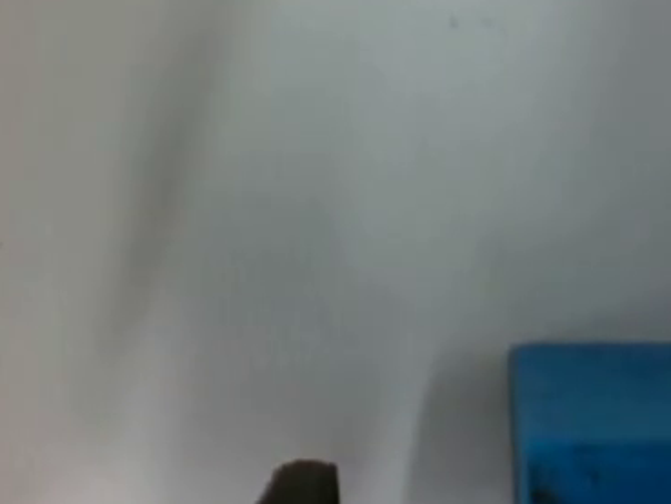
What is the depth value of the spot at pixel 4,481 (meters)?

0.144 meters

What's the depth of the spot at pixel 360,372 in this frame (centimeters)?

13.7 centimeters

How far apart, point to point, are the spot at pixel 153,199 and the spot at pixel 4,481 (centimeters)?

4.1 centimeters

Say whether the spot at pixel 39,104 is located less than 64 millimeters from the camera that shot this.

nope

